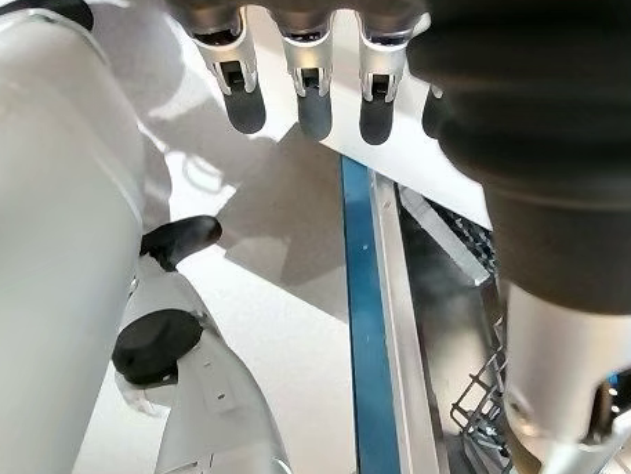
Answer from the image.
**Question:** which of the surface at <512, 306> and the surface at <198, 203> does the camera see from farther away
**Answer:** The surface at <198, 203>

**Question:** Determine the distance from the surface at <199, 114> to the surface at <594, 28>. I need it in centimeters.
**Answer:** 69.4 centimeters

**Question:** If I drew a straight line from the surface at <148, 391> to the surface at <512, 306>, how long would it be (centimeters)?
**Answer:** 43.1 centimeters

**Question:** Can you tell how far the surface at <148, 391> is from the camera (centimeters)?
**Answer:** 43.7 centimeters

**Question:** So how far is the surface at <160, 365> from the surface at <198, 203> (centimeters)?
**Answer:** 37.6 centimeters

